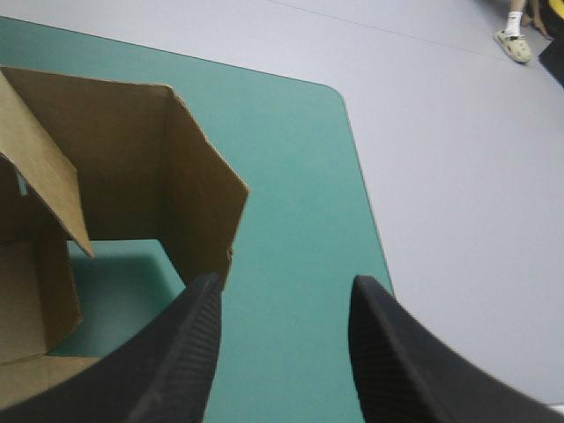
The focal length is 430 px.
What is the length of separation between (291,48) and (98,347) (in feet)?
1.804

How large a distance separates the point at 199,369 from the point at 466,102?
32.98 inches

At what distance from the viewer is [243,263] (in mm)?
464

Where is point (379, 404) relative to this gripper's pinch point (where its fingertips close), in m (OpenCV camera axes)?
(0.020, 0.013, -0.029)

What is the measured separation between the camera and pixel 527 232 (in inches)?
25.69

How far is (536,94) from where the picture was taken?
0.937m

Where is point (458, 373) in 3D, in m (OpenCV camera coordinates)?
(0.030, 0.031, 0.075)

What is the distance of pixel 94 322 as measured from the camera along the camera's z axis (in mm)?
377

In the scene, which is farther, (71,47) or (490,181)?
(490,181)

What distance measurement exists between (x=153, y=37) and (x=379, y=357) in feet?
2.048

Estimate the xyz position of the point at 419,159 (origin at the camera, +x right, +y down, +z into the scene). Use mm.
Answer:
(214, -49, 673)

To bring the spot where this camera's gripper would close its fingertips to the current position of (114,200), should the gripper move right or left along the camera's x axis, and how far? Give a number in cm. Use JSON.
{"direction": "left", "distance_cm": 14.1}

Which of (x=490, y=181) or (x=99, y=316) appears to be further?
(x=490, y=181)

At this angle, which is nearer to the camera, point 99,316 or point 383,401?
point 383,401

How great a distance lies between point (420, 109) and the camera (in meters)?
0.759

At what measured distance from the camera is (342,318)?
1.516 feet

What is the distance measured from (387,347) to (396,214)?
20.26 inches

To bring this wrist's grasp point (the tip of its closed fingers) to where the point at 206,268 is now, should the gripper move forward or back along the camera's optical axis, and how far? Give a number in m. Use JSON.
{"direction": "forward", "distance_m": 0.233}

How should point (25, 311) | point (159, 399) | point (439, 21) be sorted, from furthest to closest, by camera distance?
point (439, 21)
point (25, 311)
point (159, 399)

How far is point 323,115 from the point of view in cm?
64.8

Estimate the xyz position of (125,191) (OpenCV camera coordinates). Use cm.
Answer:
(-12.9, 0.1, 36.3)

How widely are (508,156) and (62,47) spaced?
0.709 meters

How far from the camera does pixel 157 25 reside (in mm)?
648

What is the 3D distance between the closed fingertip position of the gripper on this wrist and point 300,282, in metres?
0.354

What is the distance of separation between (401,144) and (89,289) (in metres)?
0.488

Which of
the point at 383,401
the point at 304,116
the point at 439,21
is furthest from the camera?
the point at 439,21

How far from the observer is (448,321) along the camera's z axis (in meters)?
0.509
